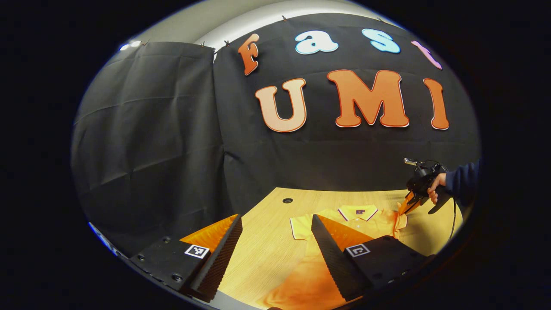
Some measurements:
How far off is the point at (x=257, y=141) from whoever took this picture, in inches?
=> 33.4 inches
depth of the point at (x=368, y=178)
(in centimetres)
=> 61.4 centimetres
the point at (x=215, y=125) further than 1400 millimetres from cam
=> no
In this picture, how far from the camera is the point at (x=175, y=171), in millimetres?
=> 651 millimetres
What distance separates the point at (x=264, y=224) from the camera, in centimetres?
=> 53.0 centimetres
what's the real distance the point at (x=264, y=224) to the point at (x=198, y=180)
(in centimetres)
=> 52.5 centimetres
